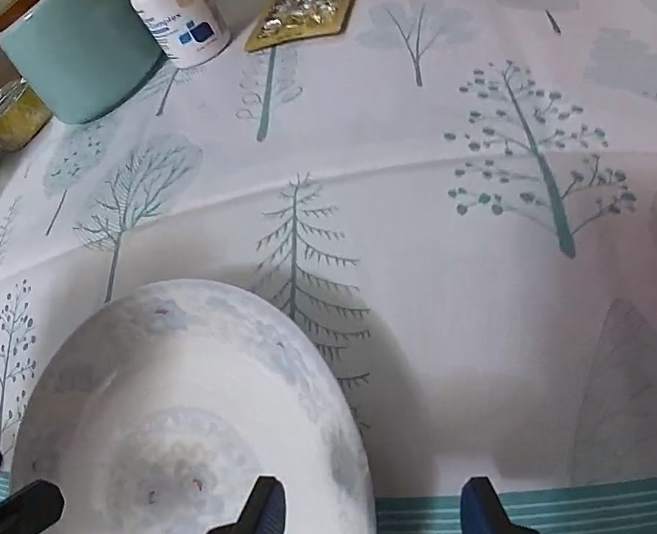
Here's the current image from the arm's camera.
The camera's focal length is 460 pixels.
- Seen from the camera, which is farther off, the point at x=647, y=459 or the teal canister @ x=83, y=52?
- the teal canister @ x=83, y=52
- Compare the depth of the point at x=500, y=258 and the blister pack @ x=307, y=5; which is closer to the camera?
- the point at x=500, y=258
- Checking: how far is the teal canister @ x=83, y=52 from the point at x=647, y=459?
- 41.6 centimetres
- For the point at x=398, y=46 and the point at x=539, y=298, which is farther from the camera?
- the point at x=398, y=46
